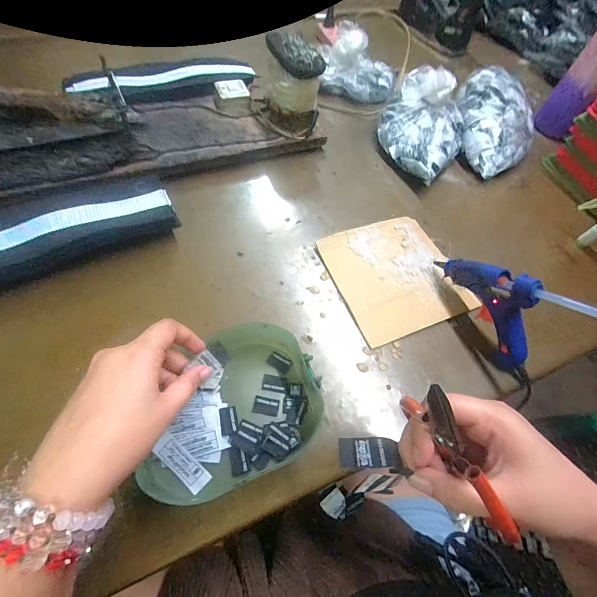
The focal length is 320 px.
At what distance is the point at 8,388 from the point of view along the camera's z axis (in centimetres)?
32.0

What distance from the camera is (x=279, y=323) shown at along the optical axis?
366 mm

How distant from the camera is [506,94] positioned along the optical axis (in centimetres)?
52.0

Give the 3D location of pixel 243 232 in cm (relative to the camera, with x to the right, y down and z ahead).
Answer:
(-7.3, -8.6, 42.5)

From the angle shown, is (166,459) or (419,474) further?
(166,459)

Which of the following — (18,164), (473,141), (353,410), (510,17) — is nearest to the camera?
(353,410)

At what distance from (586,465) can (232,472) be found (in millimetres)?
675

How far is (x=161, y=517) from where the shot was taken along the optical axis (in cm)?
27.0

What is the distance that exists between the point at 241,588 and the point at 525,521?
26.6 centimetres

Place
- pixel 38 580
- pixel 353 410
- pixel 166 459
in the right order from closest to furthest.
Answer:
pixel 38 580 → pixel 166 459 → pixel 353 410

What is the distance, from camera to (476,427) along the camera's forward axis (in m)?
0.200

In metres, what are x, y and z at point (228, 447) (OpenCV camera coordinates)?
(-0.063, 0.134, 0.290)

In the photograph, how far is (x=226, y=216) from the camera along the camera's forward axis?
0.436 metres

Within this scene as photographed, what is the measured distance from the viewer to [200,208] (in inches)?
17.36

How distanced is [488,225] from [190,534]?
21.11 inches

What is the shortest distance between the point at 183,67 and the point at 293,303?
0.487m

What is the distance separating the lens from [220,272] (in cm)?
39.4

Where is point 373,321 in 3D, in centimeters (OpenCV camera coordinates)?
(8.7, 2.7, 37.5)

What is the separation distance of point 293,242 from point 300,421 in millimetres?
222

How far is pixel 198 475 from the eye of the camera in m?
0.283

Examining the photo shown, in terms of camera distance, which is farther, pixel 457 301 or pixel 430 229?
pixel 430 229

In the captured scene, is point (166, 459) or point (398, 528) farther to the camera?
point (398, 528)

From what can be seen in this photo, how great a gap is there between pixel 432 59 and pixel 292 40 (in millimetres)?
534
